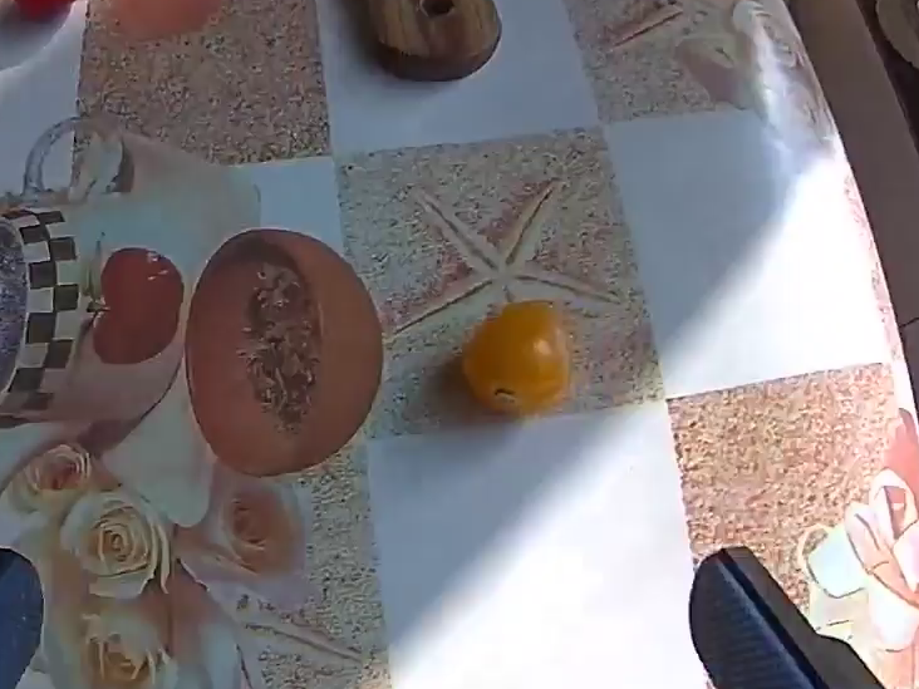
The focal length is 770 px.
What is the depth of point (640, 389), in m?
0.154
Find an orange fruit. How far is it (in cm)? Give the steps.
Location: (517, 354)
Edge pixels: (516, 303), (516, 414)
Size in the image = 414 - 303 = 111 px
Actual size ≈ 2.2 cm
Depth = focal length * actual size / size in the image = 770 * 2.2 / 111 = 15.3 cm
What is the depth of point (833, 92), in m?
0.779
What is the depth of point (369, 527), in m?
0.149
